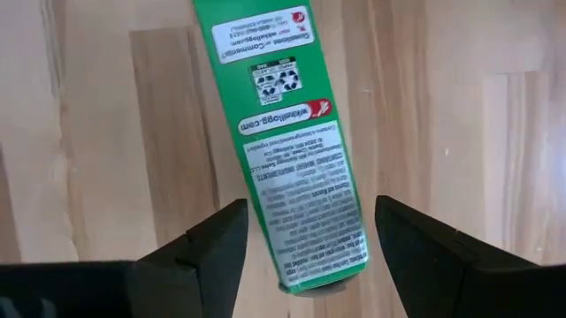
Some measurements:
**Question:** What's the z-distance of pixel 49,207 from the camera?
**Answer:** Somewhere near 0.182 meters.

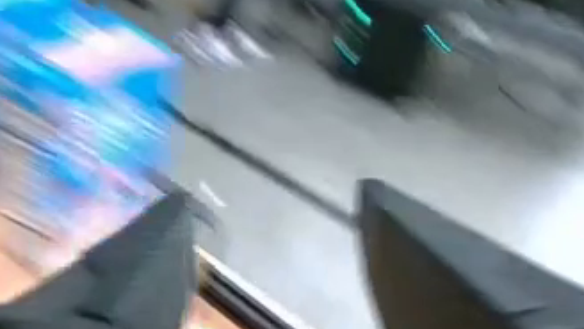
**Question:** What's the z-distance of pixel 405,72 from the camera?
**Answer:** Somewhere near 2.855 meters.

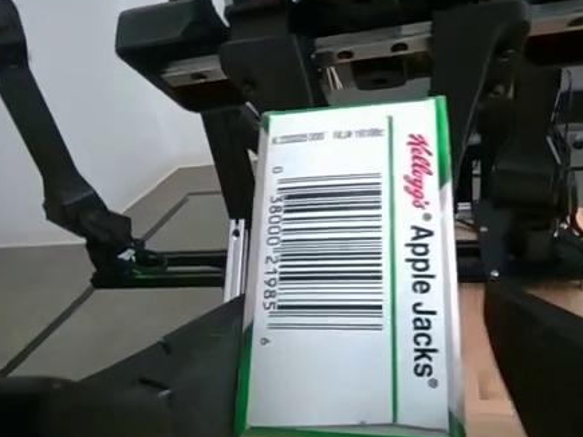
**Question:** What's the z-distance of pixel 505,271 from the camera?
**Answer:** Somewhere near 0.504 meters.

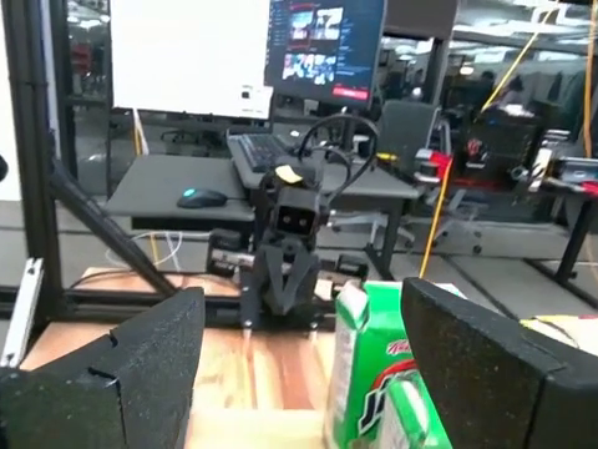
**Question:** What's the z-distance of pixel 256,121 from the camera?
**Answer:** Somewhere near 3.277 meters.

